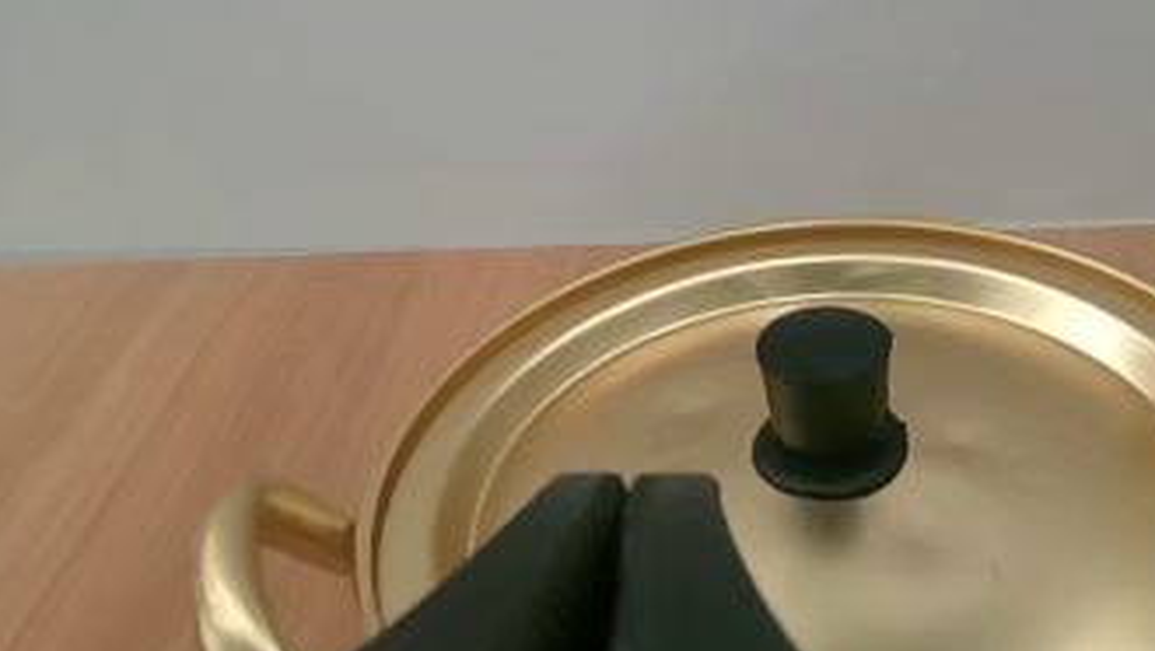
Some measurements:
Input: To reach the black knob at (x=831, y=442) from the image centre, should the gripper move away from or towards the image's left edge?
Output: Away from
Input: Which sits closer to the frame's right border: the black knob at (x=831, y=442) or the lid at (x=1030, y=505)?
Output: The lid
